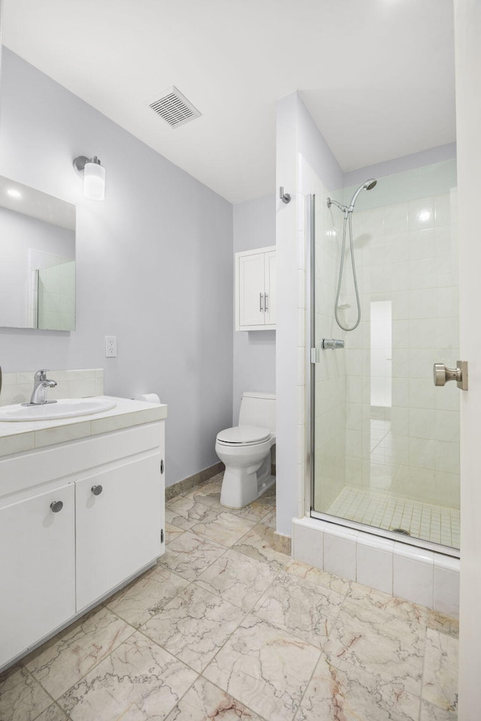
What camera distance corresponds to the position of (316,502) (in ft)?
5.99

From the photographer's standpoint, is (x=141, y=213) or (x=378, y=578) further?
(x=141, y=213)

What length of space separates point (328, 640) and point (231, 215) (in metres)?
3.03

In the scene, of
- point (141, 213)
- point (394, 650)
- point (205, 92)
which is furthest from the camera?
point (141, 213)

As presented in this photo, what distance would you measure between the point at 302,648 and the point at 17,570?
3.35 feet

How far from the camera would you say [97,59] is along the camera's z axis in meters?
1.61

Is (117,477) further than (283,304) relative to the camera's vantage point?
No

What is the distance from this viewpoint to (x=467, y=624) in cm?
65

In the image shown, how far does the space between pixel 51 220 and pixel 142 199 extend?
695 mm

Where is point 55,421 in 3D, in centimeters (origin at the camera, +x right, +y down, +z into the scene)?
(-68, 23, 125)

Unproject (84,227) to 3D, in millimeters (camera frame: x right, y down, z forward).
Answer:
(-863, -738, 1873)

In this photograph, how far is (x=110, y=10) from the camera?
54.6 inches

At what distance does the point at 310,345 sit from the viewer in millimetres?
1837

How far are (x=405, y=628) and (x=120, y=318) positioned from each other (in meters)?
2.06

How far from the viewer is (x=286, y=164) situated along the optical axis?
182 centimetres

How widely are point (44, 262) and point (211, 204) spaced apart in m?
1.61

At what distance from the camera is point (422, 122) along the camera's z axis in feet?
6.71

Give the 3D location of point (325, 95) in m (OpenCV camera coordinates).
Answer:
(0.46, -1.45, 1.84)

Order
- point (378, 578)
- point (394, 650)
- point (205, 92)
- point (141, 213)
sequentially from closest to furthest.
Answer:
point (394, 650)
point (378, 578)
point (205, 92)
point (141, 213)

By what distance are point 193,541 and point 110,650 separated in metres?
0.72

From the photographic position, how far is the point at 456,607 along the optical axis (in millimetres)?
1372

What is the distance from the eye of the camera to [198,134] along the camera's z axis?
2148 millimetres
